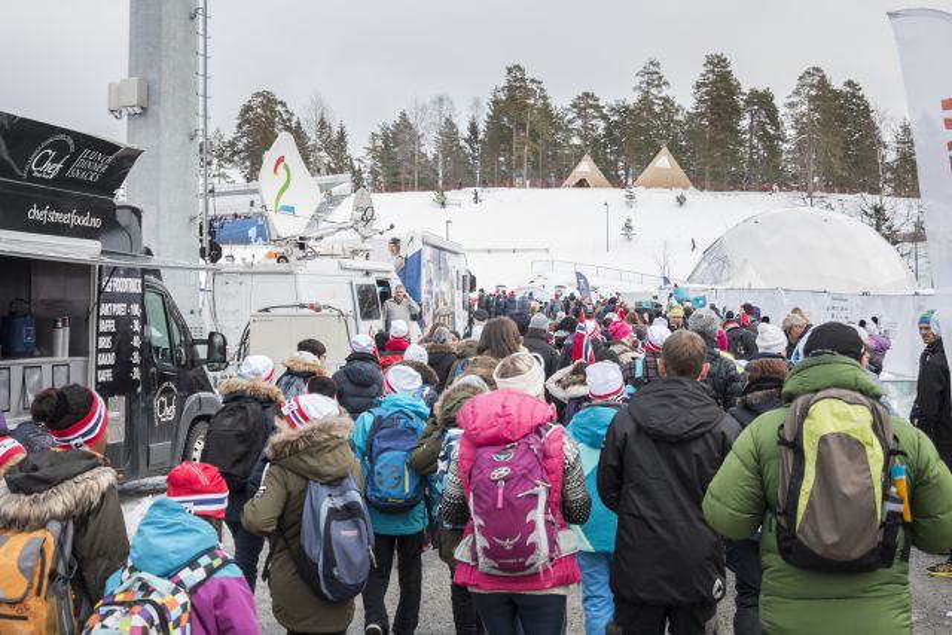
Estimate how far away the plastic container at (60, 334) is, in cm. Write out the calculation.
Opposite edges: (62, 317), (61, 357)
Physical size ≈ 35.2 cm
Apparent size = √((62 − 61)² + (357 − 317)²) = 40 px
Focal length ≈ 850 px
Distance = focal length × physical size ÷ apparent size = 850 × 35.2 ÷ 40 = 748.0 cm
